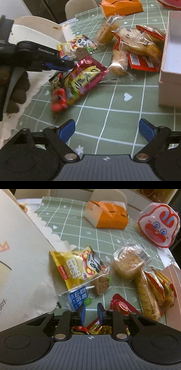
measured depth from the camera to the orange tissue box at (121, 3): 35.9 cm.
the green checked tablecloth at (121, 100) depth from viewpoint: 18.9 cm.
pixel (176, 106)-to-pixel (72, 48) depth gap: 18.8 cm.
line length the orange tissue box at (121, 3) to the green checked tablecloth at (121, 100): 38.5 cm.
